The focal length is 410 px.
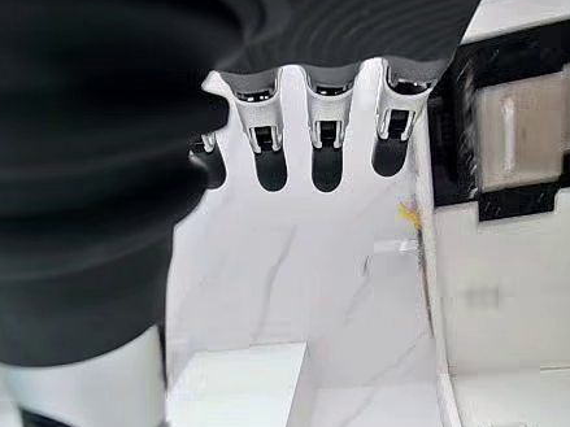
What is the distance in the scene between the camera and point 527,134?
1335mm

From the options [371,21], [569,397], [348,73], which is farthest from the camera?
[569,397]

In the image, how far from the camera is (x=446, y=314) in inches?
67.93

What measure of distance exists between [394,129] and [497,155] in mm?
1416

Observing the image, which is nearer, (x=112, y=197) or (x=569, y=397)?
(x=112, y=197)

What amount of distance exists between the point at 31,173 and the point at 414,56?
0.239 ft

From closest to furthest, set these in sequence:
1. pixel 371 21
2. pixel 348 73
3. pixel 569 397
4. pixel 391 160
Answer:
pixel 371 21 < pixel 348 73 < pixel 391 160 < pixel 569 397

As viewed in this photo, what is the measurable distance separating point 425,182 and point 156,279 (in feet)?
5.09

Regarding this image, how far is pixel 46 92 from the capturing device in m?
0.04

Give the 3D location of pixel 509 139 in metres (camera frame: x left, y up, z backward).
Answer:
(-0.756, 0.248, -1.347)

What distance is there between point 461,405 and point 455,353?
229mm

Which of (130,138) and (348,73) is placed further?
(348,73)

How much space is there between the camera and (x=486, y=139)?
4.553 feet

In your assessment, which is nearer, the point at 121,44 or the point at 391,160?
the point at 121,44

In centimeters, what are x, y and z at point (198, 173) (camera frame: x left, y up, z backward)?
(1.3, 0.6, -6.3)

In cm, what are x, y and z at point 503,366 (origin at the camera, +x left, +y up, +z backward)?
(-98.2, -69.1, -175.4)

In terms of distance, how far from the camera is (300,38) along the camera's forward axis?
0.07m

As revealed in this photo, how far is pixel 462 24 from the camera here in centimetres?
9.1

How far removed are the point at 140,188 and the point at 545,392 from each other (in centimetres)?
207.0

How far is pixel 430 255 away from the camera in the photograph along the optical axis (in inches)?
63.63

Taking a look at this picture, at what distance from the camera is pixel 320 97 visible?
145 mm

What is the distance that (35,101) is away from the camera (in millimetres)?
43

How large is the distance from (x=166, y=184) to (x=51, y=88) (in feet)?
0.06
